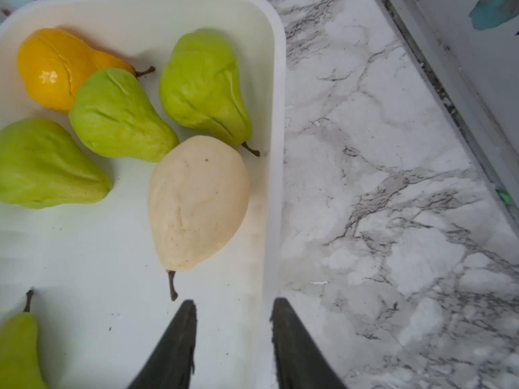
To aim at the white tray at (x=275, y=86), where should the TCP go, across and up or down? Measure in millimeters. A rough figure will do. Tell me briefly.
Answer: Move 29 millimeters right and 74 millimeters up to align with the white tray at (x=275, y=86).
From the wrist camera view, how far is the cream pear at (x=198, y=203) from the fingertips? Measure in millimeters. A rough figure will do. Tell me briefly.
Answer: 64 millimeters in a straight line.
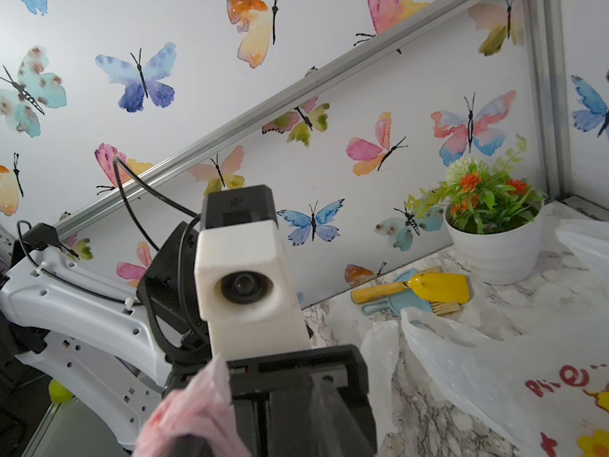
From the wrist camera view, how far is the handle strip at (x=196, y=423) from the fingertips? Measure in millimeters. A rough figure will do. Tell me briefly.
Answer: 25 millimeters in a straight line.
